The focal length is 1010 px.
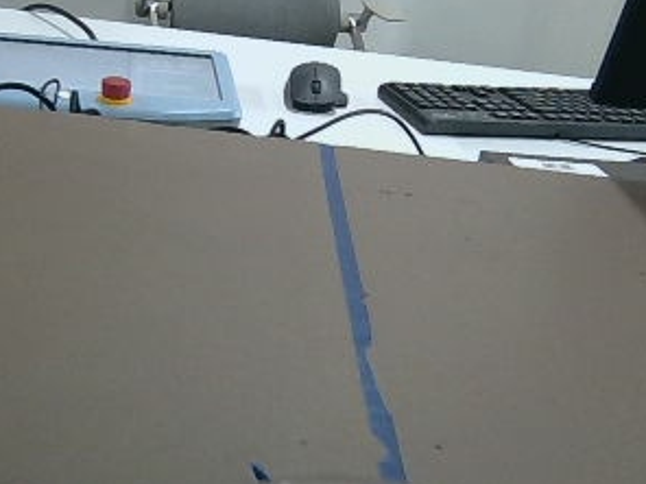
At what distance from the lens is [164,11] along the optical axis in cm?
222.5

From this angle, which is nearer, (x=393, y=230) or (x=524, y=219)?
(x=393, y=230)

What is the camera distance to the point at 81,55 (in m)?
1.07

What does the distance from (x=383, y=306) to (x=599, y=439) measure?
0.407ft

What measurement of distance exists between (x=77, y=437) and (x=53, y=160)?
27.5 centimetres

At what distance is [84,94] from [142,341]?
55.5 centimetres

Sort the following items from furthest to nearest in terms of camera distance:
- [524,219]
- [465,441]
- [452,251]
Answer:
[524,219] → [452,251] → [465,441]

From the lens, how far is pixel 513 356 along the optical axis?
48.9 cm

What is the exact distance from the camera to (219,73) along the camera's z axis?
42.36 inches

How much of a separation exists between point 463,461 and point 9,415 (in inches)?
7.00

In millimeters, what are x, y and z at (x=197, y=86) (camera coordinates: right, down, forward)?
(-130, -162, 1035)

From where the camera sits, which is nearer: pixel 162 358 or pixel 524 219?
pixel 162 358

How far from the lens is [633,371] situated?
496 millimetres

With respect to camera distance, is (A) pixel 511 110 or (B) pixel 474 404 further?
(A) pixel 511 110

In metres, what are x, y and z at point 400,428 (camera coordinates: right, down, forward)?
(0.031, 0.076, 0.420)

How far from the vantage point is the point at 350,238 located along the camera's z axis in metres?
0.58

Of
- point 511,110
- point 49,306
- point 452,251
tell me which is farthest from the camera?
point 511,110

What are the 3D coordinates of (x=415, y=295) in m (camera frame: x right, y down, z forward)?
(0.047, 0.027, 0.529)

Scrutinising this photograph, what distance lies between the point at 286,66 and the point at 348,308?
0.80 metres

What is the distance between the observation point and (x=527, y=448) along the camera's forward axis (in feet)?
1.39

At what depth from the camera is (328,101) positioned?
1113mm

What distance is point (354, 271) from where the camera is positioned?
1.783 feet

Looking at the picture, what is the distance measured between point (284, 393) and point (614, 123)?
2.826ft
